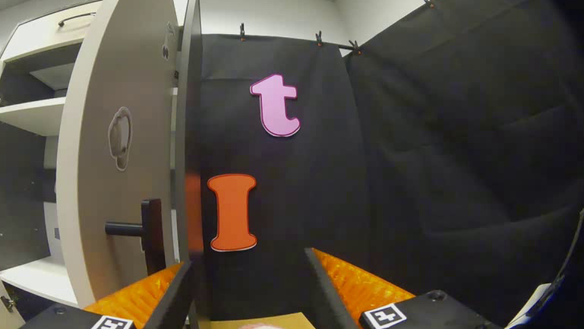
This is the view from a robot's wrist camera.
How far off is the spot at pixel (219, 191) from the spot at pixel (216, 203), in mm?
A straight line from the spot at pixel (216, 203) to the spot at pixel (219, 191) would be 51 millimeters long.
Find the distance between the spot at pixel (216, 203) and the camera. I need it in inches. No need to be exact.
In this image, the depth of the spot at pixel (216, 203) is roughly 31 inches.
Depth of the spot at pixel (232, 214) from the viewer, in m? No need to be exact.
Along the camera's viewing axis, the spot at pixel (232, 214) is 0.81 meters out.
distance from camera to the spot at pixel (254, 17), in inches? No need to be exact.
The spot at pixel (254, 17) is at a depth of 60 inches.
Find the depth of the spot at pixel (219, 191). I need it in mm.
From where the picture was taken, the spot at pixel (219, 191) is about 793 millimeters away.
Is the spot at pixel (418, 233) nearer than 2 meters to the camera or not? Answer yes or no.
Yes
